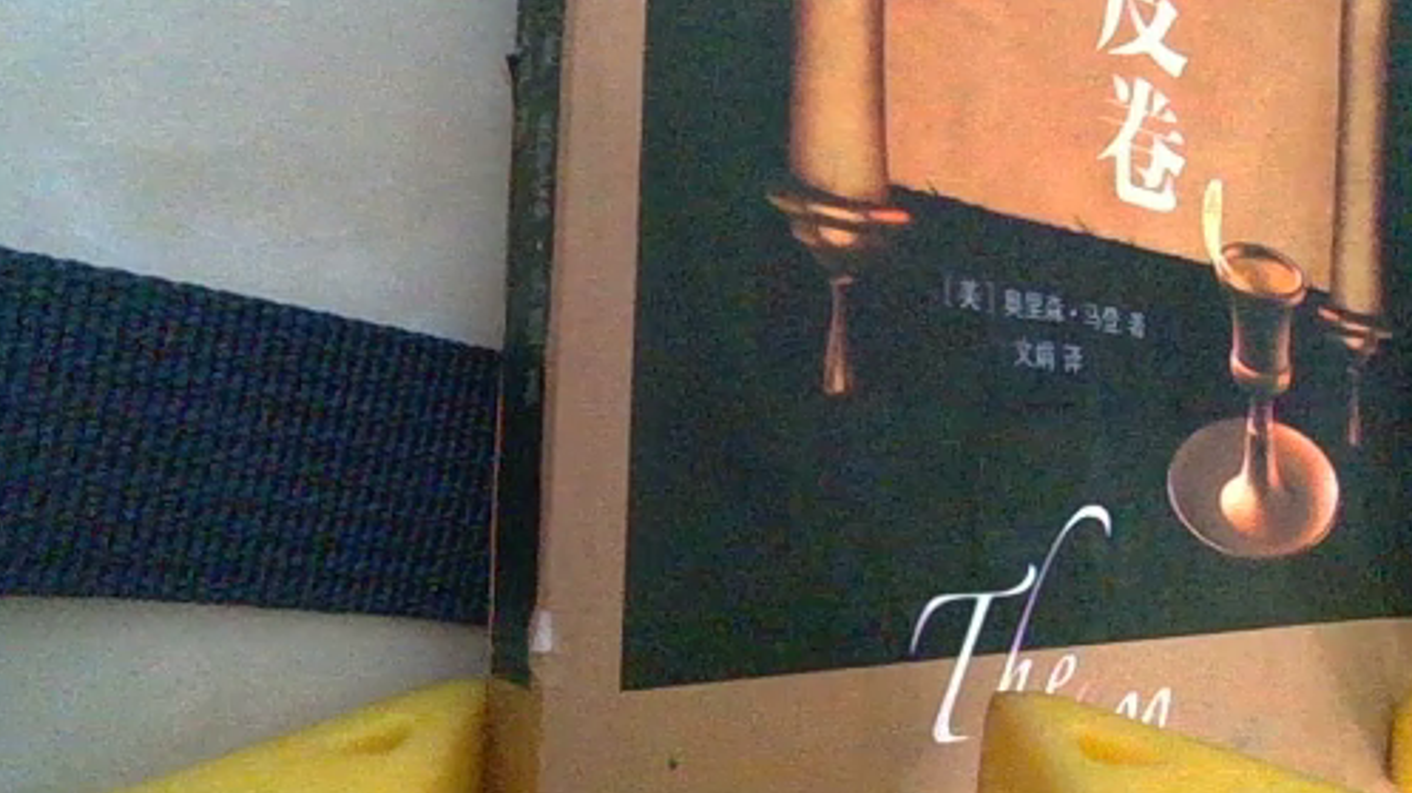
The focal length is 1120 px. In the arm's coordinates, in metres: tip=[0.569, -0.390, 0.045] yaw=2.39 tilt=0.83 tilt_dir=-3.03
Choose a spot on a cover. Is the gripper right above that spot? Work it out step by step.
Cover: pixel (728, 785)
Where the gripper would land: (746, 744)
Offset right in the image ~ -0.003 m
Offset up in the image ~ -0.003 m
Image right, in the arm's axes = (cos(yaw), sin(yaw)) = (cos(2.39), sin(2.39)) = (-0.731, 0.683)
Image up, in the arm's axes = (-sin(yaw), cos(yaw)) = (-0.683, -0.731)
Move = offset right * image right + offset up * image up = -0.003 * (-0.731, 0.683) + (-0.003) * (-0.683, -0.731) = (0.004, 0.000) m
Target = tip + move = (0.569, -0.390) + (0.004, 0.000) = (0.573, -0.390) m
Distance to move = sqrt(0.004**2 + 0.000**2) = 0.004 m
Lined up (within 0.02 m)? 0.004 < 0.02, so yes
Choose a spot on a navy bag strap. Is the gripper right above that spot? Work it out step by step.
Navy bag strap: pixel (157, 413)
Where the gripper would land: (746, 744)
Offset right in the image ~ -0.044 m
Offset up in the image ~ 0.027 m
Image right, in the arm's axes = (cos(yaw), sin(yaw)) = (cos(2.39), sin(2.39)) = (-0.731, 0.683)
Image up, in the arm's axes = (-sin(yaw), cos(yaw)) = (-0.683, -0.731)
Move = offset right * image right + offset up * image up = -0.044 * (-0.731, 0.683) + 0.027 * (-0.683, -0.731) = (0.014, -0.050) m
Target = tip + move = (0.569, -0.390) + (0.014, -0.050) = (0.583, -0.440) m
Distance to move = sqrt(0.014**2 + (-0.050)**2) = 0.052 m
Lined up (within 0.02 m)? 0.052 >= 0.02, so no
